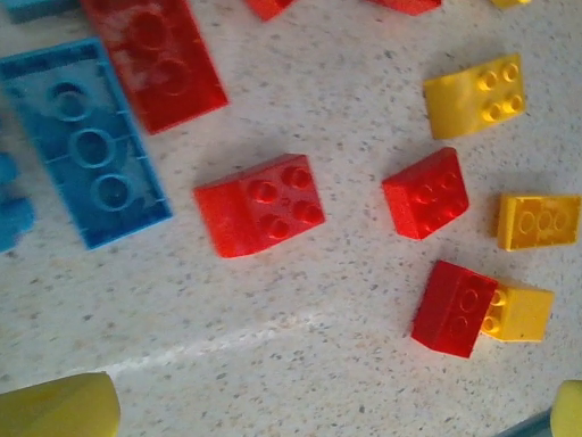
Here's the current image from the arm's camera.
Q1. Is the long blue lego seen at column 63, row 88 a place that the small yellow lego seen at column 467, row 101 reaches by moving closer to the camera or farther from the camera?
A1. Closer

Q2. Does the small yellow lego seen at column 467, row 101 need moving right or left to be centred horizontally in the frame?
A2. Left

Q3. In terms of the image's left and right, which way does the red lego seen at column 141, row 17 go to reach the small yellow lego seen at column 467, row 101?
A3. Right

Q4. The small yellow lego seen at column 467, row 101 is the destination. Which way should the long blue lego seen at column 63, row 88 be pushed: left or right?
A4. Right

